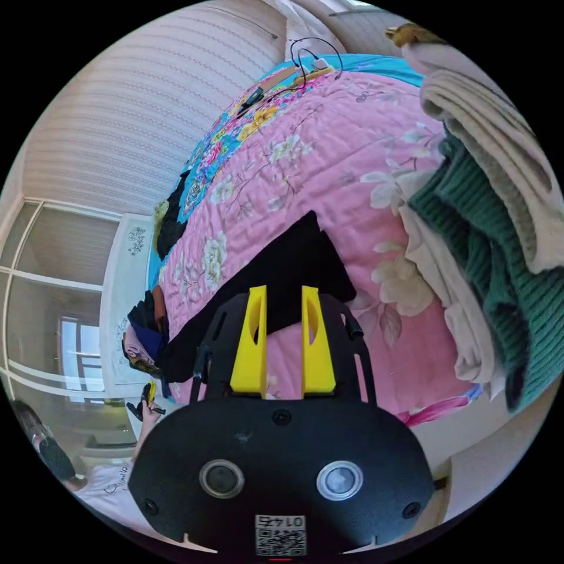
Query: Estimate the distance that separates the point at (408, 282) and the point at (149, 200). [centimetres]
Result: 224.3 cm
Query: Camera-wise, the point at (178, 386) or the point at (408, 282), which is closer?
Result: the point at (408, 282)
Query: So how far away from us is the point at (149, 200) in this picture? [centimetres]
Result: 132.0 cm
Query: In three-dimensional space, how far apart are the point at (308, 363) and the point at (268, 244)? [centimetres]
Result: 26.9 cm
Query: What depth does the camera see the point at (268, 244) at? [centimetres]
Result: 30.7 cm
